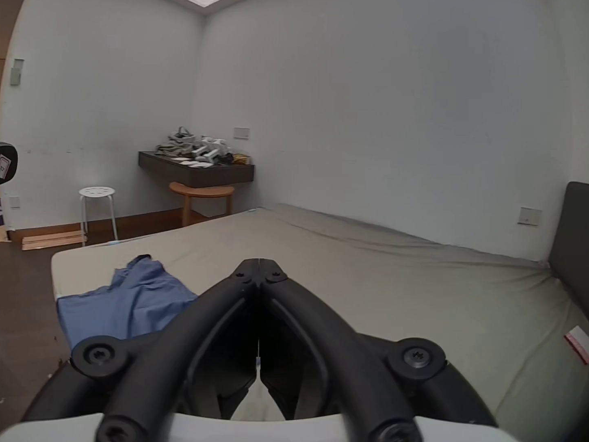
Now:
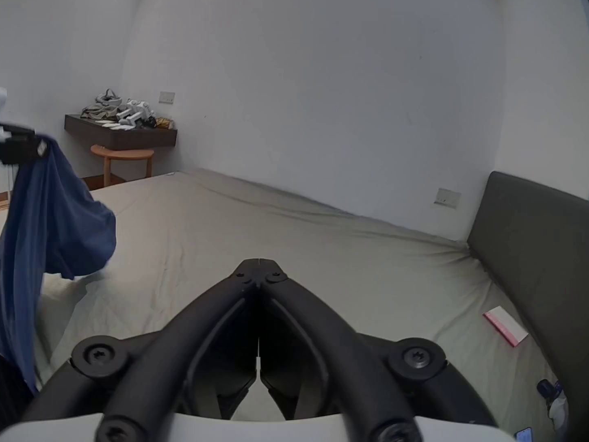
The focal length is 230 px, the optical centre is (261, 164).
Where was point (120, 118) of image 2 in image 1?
[196, 155]
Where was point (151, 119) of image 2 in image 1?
[229, 156]
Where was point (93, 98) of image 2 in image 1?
[166, 135]
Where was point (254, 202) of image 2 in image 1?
[341, 238]
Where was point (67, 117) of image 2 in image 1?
[141, 154]
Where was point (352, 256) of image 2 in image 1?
[444, 290]
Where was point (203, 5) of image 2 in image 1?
[267, 39]
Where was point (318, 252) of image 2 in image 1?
[411, 288]
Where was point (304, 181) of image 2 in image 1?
[388, 213]
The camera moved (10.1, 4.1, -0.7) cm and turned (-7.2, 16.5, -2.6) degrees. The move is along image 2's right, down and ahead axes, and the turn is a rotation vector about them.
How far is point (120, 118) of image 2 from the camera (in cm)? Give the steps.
Same point in image 1: (196, 155)
Lens distortion: too large to triangulate
Estimated depth ≈ 154.9 cm
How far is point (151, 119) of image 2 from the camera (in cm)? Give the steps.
Same point in image 1: (229, 156)
Lens distortion: too large to triangulate
Estimated depth ≈ 158.9 cm
